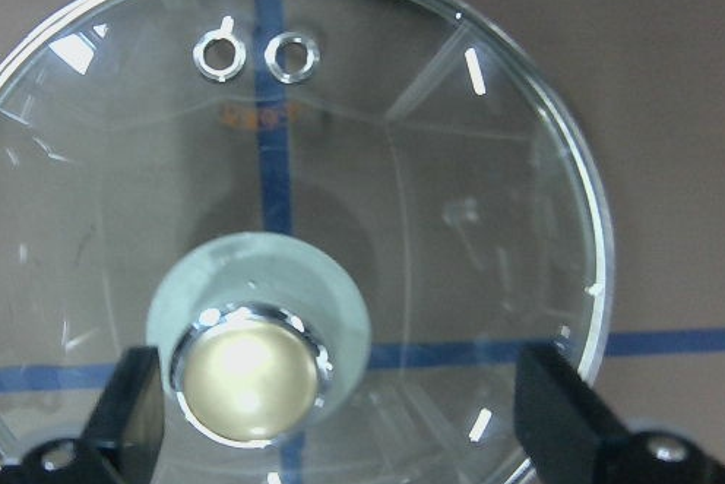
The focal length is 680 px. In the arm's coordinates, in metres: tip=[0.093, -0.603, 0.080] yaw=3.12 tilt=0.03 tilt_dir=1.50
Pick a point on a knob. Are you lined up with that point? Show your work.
Knob: at (247, 372)
Where the gripper would land: (332, 308)
Error right in the image ≈ -0.023 m
Error up in the image ≈ -0.007 m
Image right, in the arm's axes = (cos(yaw), sin(yaw)) = (cos(3.12), sin(3.12)) = (-1.000, 0.022)
Image up, in the arm's axes = (-sin(yaw), cos(yaw)) = (-0.022, -1.000)
Move = error right × image right + error up × image up = -0.023 × (-1.000, 0.022) + (-0.007) × (-0.022, -1.000) = (0.023, 0.006) m
New position = tip + move = (0.093, -0.603) + (0.023, 0.006) = (0.116, -0.597) m
Length of the move = √(0.023² + 0.006²) = 0.024 m
Lined up (within 0.02 m)? 0.024 ≥ 0.02, so no
